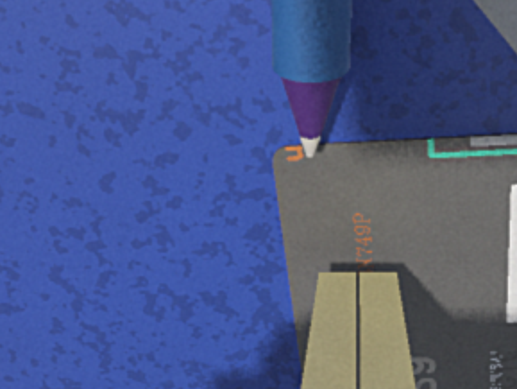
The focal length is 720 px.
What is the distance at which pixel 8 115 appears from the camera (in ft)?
0.431

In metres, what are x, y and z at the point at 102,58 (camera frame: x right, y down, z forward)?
(-0.026, -0.023, 0.123)

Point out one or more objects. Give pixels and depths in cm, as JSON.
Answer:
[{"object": "card", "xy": [457, 275], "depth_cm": 13.7}]

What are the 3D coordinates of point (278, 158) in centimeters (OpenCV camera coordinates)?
(0.4, -0.6, 12.8)

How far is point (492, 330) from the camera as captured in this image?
0.144m

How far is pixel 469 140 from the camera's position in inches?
4.77

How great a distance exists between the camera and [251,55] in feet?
0.389

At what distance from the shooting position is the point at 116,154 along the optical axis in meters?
0.133

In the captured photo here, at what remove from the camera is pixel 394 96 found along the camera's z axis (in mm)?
119

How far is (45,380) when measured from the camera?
0.549 ft

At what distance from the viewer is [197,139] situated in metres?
0.129
